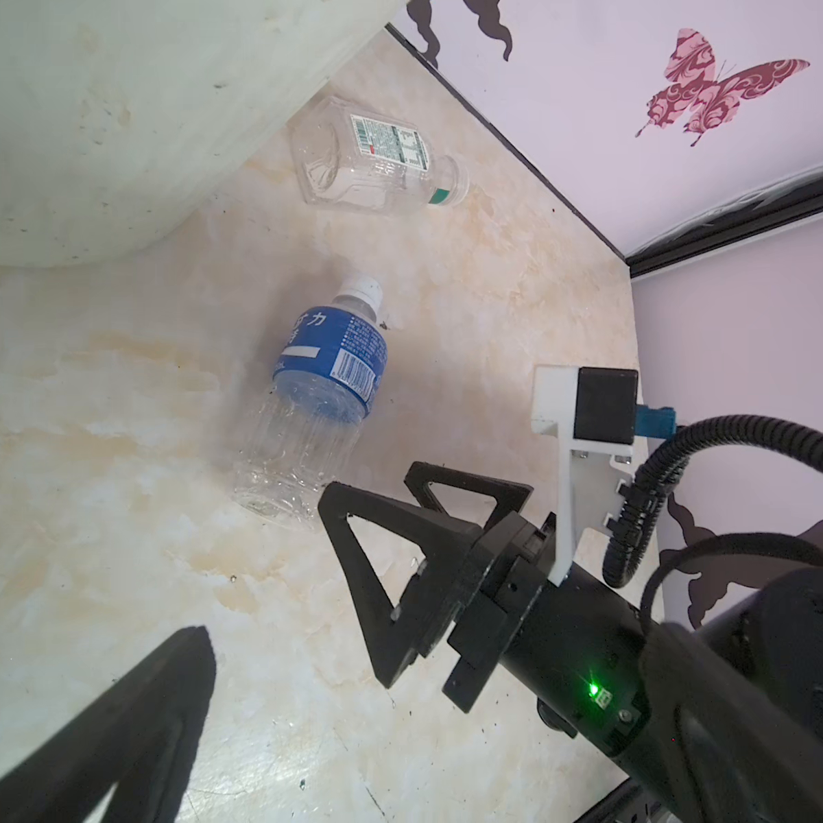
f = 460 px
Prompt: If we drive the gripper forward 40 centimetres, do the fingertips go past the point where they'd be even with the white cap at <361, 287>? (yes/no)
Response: yes

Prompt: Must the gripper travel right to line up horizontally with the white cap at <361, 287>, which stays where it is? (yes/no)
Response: no

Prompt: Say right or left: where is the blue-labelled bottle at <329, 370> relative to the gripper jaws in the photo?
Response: left

